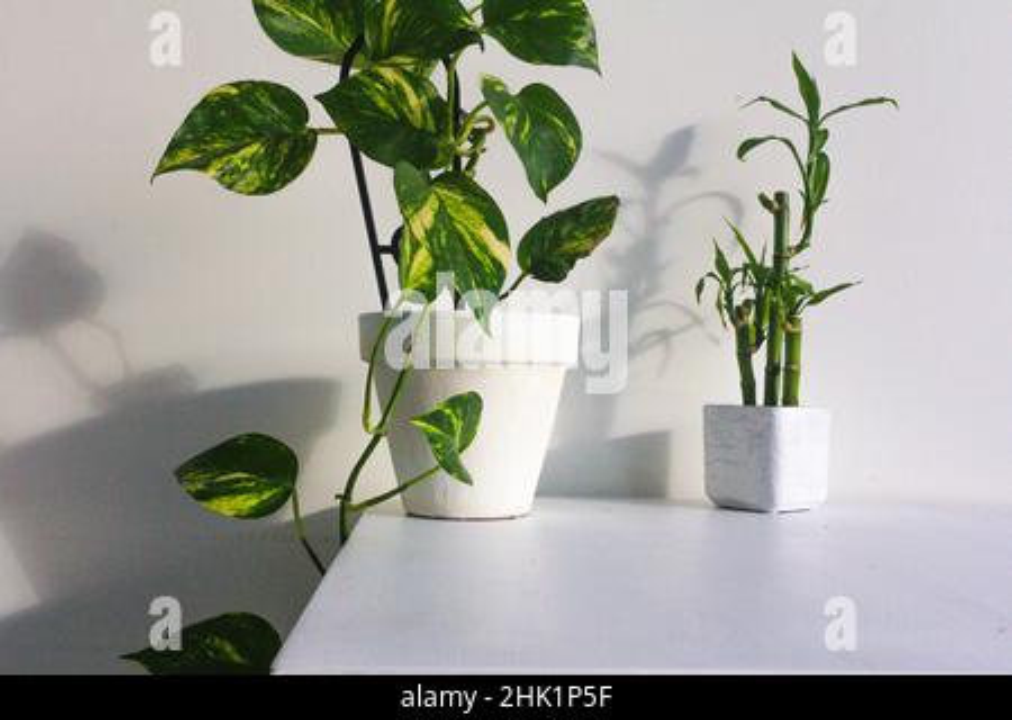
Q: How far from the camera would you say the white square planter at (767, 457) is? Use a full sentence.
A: The z-distance from the camera to the white square planter at (767, 457) is 1047 millimetres.
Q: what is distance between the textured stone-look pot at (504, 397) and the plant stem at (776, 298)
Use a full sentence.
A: Taking depth into account, the textured stone-look pot at (504, 397) and the plant stem at (776, 298) are 213 millimetres apart.
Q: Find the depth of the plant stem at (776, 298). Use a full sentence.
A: The range from the camera to the plant stem at (776, 298) is 1073 millimetres.
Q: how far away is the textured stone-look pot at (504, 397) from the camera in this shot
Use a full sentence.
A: In this image, the depth of the textured stone-look pot at (504, 397) is roughly 991 millimetres.
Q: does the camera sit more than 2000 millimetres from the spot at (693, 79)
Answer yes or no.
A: no
